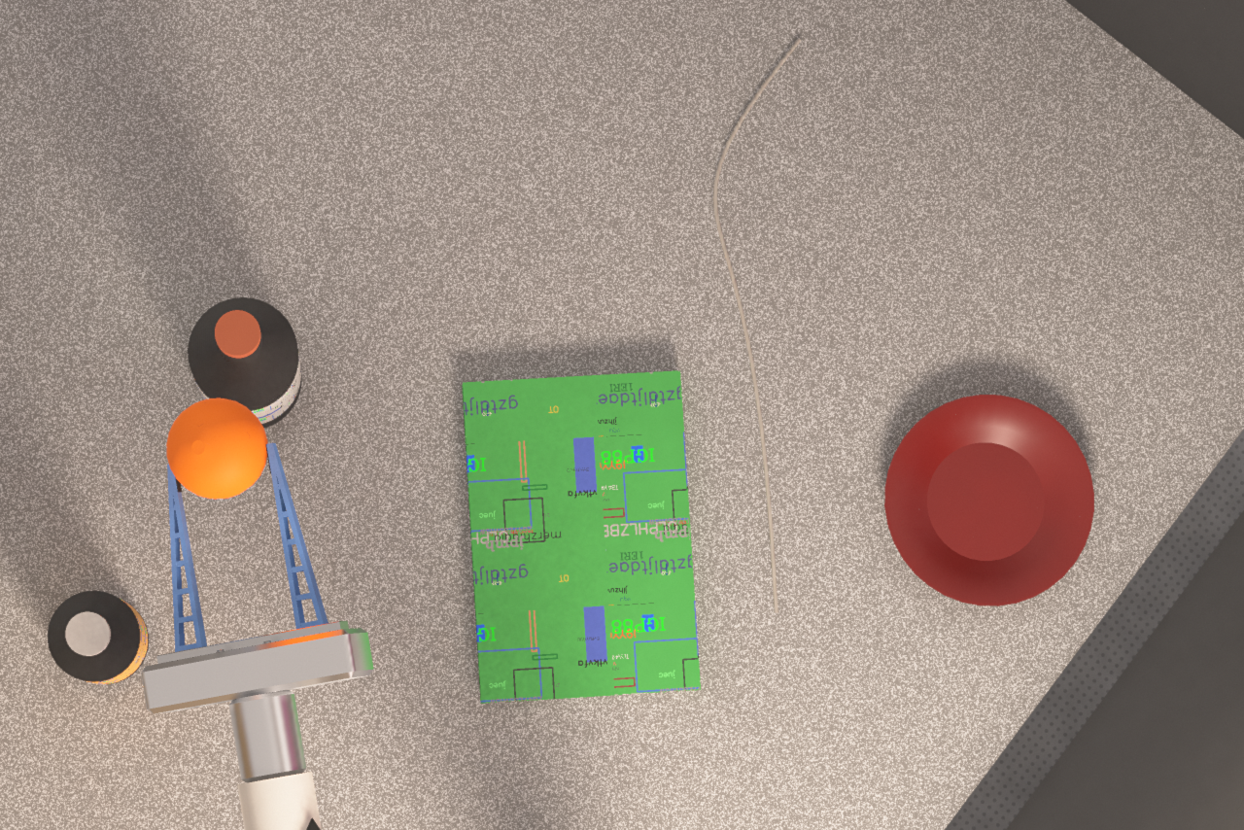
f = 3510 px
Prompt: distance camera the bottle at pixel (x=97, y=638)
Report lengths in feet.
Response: 7.9 ft

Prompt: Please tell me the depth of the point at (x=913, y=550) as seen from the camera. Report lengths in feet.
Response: 8.6 ft

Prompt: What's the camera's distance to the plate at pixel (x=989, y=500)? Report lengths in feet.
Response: 8.7 ft

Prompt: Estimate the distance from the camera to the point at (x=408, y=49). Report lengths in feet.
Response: 8.7 ft

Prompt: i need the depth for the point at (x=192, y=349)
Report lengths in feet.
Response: 7.9 ft

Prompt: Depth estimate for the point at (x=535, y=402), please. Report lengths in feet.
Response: 8.6 ft

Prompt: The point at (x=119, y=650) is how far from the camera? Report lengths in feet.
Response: 8.0 ft

